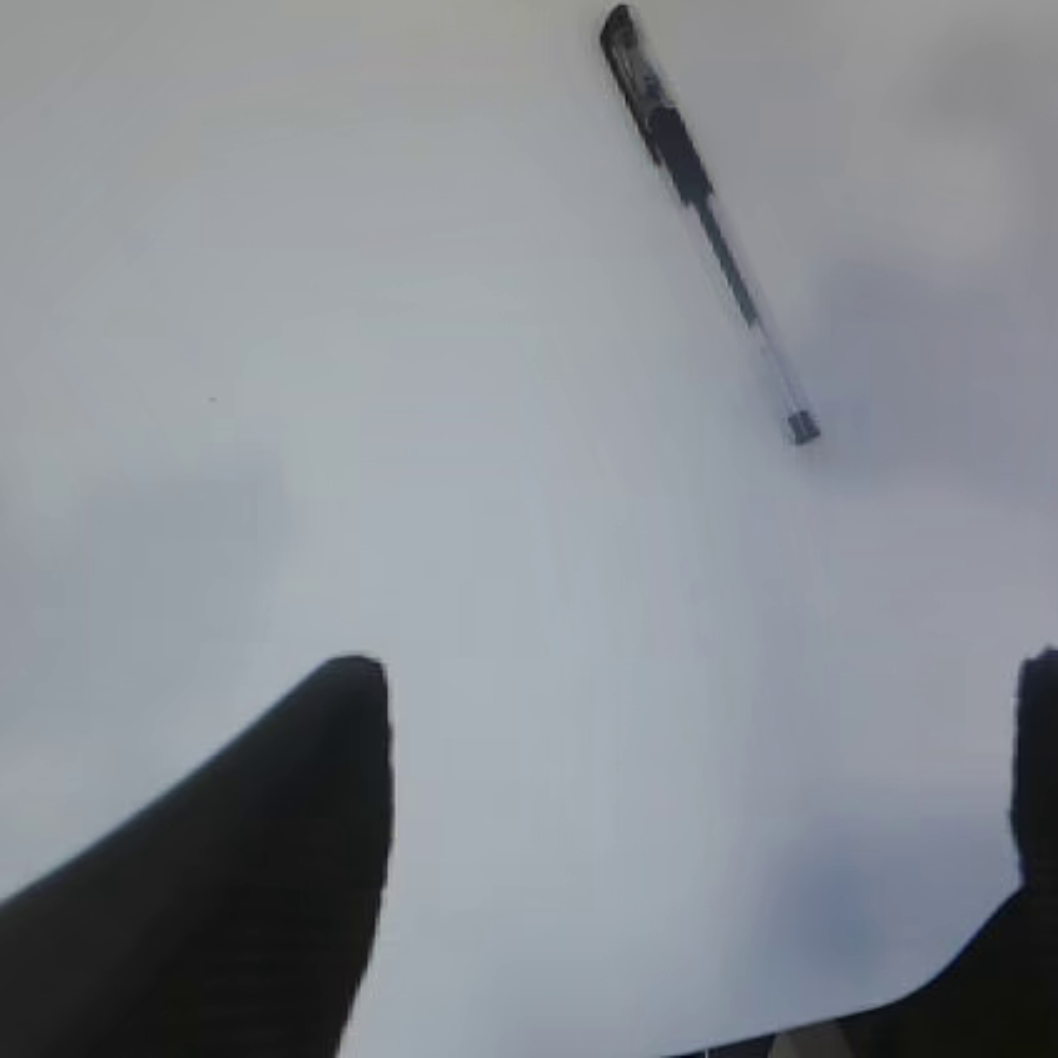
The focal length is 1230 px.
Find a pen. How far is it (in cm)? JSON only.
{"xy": [661, 126], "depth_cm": 38.3}
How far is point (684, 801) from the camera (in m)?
0.347
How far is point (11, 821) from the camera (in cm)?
33.6
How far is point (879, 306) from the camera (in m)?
0.380
